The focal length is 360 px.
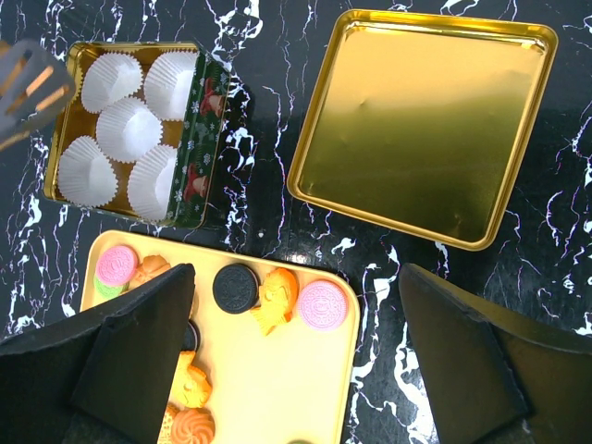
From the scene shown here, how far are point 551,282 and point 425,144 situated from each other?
0.460 ft

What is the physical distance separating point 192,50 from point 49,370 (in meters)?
0.337

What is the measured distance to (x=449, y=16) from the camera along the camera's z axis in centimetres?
29.2

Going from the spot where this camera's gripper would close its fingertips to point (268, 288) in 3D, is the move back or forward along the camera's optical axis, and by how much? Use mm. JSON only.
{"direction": "forward", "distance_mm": 171}

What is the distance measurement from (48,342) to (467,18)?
0.341 meters

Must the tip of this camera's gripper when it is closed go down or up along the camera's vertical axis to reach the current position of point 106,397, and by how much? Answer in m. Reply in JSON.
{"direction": "down", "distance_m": 0.020}

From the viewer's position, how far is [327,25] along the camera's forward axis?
33.6cm

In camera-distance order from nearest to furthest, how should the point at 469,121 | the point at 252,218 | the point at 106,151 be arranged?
the point at 469,121, the point at 252,218, the point at 106,151

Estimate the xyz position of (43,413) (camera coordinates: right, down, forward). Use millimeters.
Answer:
(-45, 33, 63)

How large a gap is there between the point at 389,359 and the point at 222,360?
0.519 feet

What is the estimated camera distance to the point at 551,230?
265 millimetres

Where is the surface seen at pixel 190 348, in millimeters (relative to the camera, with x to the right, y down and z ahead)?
(-106, 118, 349)

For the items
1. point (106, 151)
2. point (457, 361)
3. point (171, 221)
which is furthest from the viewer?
point (106, 151)

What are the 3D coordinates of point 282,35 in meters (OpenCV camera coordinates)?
(-0.017, -0.186, 0.351)

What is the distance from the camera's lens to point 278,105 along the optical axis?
348 mm

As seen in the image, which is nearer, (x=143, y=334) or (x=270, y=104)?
(x=143, y=334)

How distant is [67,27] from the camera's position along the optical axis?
0.458m

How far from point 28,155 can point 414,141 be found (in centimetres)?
48.1

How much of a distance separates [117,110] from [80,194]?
0.099 metres

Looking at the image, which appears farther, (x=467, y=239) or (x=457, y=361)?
(x=467, y=239)

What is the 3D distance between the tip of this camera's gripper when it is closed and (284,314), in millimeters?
176

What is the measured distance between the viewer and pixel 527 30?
10.78 inches

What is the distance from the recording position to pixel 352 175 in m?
0.316

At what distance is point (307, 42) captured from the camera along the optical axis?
0.342 metres

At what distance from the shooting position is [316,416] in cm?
31.4

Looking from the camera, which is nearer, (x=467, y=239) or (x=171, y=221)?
(x=467, y=239)

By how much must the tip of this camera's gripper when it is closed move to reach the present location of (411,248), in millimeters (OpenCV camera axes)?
(94, -1, 149)
